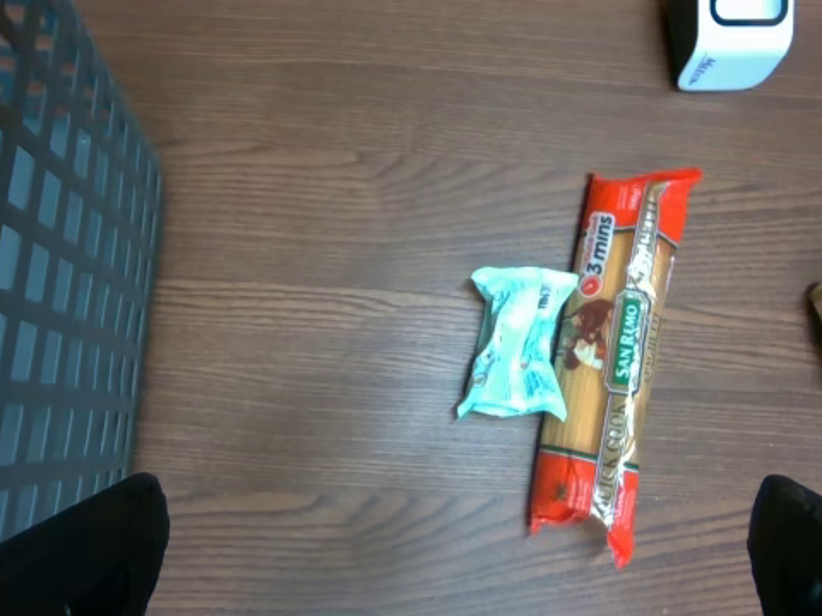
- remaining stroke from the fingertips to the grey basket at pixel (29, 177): 7 in
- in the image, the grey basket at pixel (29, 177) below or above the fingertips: Above
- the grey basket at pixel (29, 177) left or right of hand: Left
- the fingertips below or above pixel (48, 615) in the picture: Above
